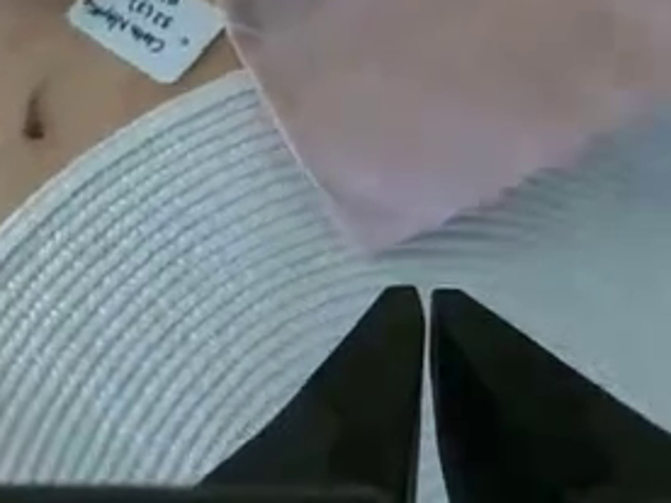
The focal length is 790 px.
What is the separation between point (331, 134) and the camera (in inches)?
10.32

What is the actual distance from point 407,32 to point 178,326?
12.6 centimetres

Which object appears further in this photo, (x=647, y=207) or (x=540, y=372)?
(x=647, y=207)

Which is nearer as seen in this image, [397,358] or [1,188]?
[397,358]

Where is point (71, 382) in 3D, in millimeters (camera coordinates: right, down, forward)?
(-79, 39, 242)

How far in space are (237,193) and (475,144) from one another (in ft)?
0.265

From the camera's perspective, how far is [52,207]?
254 millimetres

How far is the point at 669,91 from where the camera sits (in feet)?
0.839

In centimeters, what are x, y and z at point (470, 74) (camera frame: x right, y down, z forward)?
(4.7, -6.1, 26.7)

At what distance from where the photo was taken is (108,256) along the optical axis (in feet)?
0.823

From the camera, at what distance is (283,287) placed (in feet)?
0.817

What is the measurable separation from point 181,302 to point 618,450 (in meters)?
0.197

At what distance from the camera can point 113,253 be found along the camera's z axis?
0.824 ft

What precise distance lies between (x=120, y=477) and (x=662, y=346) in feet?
0.552

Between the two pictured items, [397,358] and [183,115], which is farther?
[183,115]

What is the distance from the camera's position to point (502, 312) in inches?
9.73

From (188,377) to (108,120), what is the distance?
0.296 ft

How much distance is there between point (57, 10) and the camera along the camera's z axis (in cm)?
27.2

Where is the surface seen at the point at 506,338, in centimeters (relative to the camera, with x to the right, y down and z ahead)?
(1.9, 0.9, 8.7)

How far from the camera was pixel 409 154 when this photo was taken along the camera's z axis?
261 mm

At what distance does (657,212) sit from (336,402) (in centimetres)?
21.4
